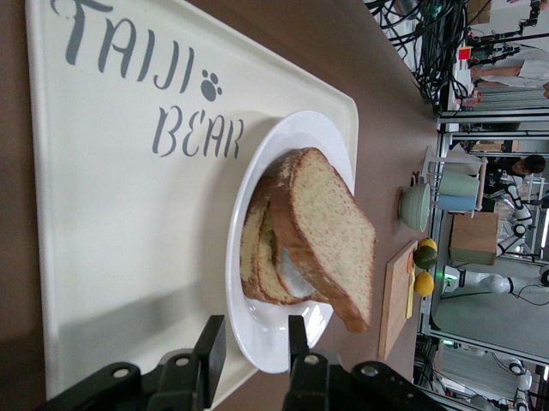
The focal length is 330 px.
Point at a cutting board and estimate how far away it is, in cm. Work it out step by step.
Position in the image: (399, 271)
Endpoints: (393, 345), (402, 248)
Size in the image = √((402 − 393)² + (345 − 248)²) = 97 px
Real size ≈ 25.5 cm
Distance from the camera = focal length × real size / size in the image = 330 × 25.5 / 97 = 86.8 cm
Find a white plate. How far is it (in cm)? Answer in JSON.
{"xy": [260, 323], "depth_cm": 25.1}
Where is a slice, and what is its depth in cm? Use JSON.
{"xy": [327, 235], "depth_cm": 25.7}
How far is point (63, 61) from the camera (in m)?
0.141
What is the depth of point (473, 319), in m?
2.202
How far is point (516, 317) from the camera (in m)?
2.126
